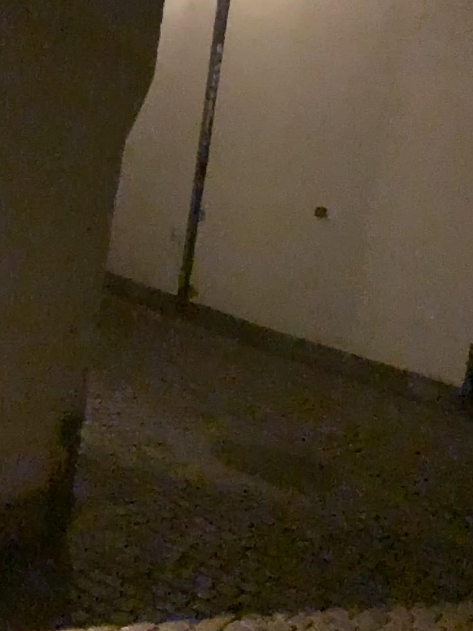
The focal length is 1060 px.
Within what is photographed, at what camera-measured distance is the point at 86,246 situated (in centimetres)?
425

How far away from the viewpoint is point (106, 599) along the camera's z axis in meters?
3.86

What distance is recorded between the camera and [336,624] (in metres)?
4.00

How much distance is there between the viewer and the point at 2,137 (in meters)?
3.66

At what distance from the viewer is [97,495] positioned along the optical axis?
15.9ft

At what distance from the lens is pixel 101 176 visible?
4.22m
